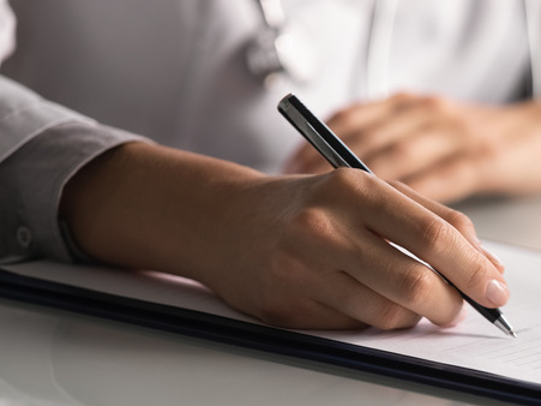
Tell me the distance from the viewpoint to the black pen at column 352, row 161. (Unit: metres) 0.678 m.
